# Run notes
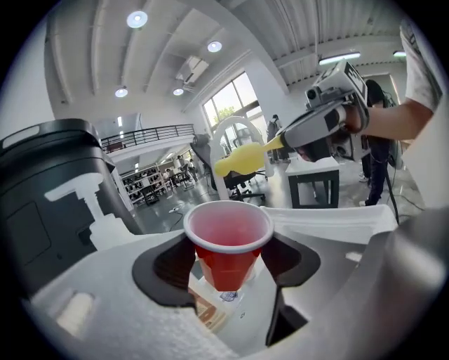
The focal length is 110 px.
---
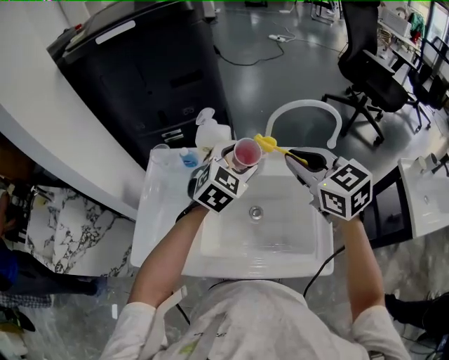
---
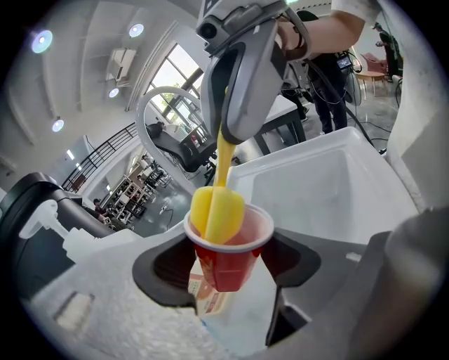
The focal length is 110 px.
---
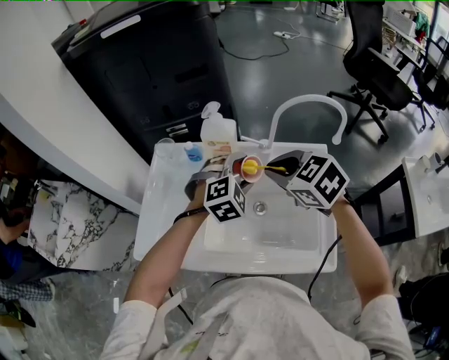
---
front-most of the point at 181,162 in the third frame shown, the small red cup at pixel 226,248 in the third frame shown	The small red cup at pixel 226,248 in the third frame shown
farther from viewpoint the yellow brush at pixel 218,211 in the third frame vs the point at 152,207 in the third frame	The point at 152,207 in the third frame
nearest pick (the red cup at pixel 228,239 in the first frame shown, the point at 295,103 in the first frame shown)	The red cup at pixel 228,239 in the first frame shown
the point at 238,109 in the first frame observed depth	4.42 metres
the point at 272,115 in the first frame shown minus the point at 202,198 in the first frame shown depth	1.13 metres
